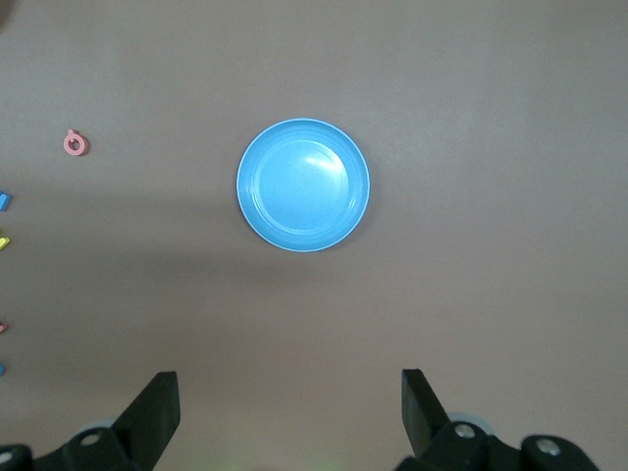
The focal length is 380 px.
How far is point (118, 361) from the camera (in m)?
0.647
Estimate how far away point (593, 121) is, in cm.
55.8
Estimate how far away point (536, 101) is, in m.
0.556
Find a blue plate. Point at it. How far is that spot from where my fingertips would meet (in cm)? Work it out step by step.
Where the fingertips would meet: pixel (291, 375), depth ≈ 16.4 cm
Blue plate: pixel (304, 185), depth ≈ 58.3 cm
Forward = object depth − fingertip depth = 58.3 − 16.4 = 41.9 cm
Right of the fingertips ≈ -0.7 cm
Down from the fingertips ≈ -13.8 cm
Straight-line distance = √(forward² + right² + down²) = √(41.9² + (-0.7)² + (-13.8)²) = 44.1 cm
